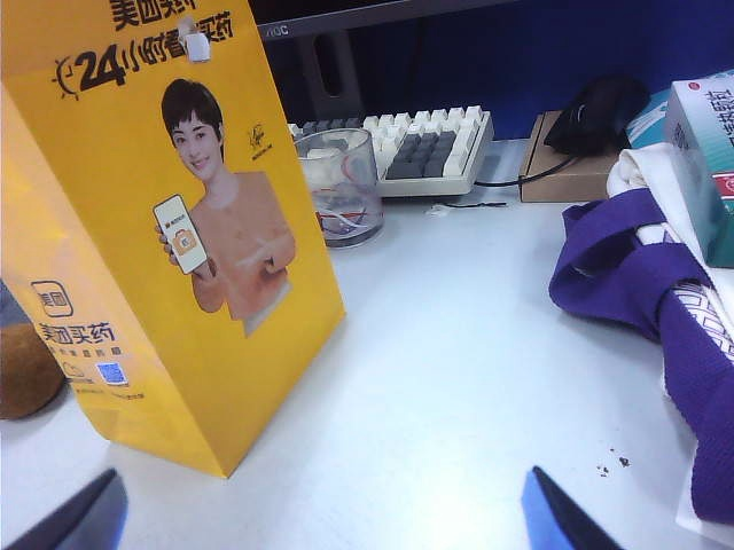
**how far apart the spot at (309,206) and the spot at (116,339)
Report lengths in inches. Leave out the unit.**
5.7

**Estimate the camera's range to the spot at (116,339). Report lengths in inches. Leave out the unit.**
9.7

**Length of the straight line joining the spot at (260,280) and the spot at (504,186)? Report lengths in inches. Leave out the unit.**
11.5

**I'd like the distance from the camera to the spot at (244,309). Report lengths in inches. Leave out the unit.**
11.4

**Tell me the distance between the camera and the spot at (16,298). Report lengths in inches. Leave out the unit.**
10.3

